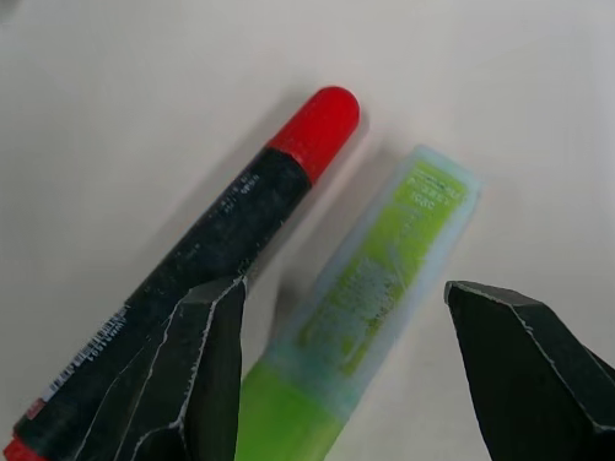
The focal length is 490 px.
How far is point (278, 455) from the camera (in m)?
0.109
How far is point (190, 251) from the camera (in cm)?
12.4
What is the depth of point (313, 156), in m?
0.142
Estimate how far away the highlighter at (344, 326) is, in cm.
12.6
